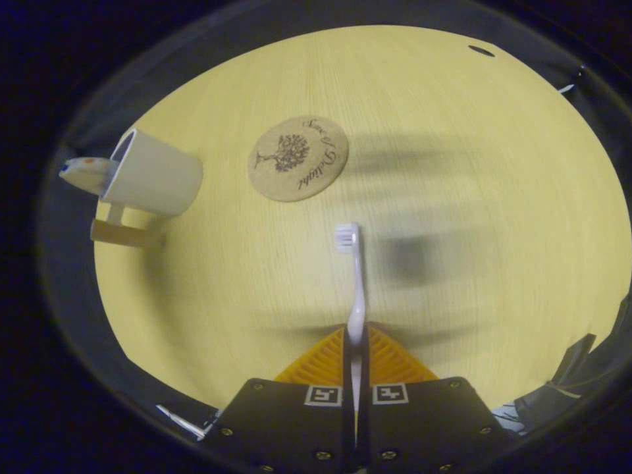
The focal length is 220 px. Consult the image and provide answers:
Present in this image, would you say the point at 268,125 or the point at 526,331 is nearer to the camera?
the point at 526,331

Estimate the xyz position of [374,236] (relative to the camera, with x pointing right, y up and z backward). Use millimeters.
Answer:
(41, 1, -150)

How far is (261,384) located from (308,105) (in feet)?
0.827

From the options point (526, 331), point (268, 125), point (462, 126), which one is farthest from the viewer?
point (268, 125)

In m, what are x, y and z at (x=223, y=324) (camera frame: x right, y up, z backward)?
(-0.093, -0.092, -0.180)

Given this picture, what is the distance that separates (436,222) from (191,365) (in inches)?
12.79

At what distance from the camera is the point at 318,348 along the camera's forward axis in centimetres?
11.2

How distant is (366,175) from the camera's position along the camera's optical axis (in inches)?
6.22

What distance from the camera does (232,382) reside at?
173 millimetres

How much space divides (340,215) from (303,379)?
0.409ft

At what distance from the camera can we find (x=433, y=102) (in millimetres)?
148

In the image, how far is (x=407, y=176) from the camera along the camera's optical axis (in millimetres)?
148

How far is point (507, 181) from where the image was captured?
0.397 feet

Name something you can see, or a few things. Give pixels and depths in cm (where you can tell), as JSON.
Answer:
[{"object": "toothbrush", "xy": [357, 315], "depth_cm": 14.0}, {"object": "coaster", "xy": [299, 158], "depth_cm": 17.6}, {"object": "toothpaste", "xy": [86, 174]}, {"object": "tabletop", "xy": [493, 197], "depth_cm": 12.5}, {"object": "cup", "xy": [155, 174]}]

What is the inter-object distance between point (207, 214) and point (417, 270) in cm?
19.9

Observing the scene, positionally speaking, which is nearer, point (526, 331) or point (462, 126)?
point (526, 331)

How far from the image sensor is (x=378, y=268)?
0.481ft

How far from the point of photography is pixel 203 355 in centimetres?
18.8
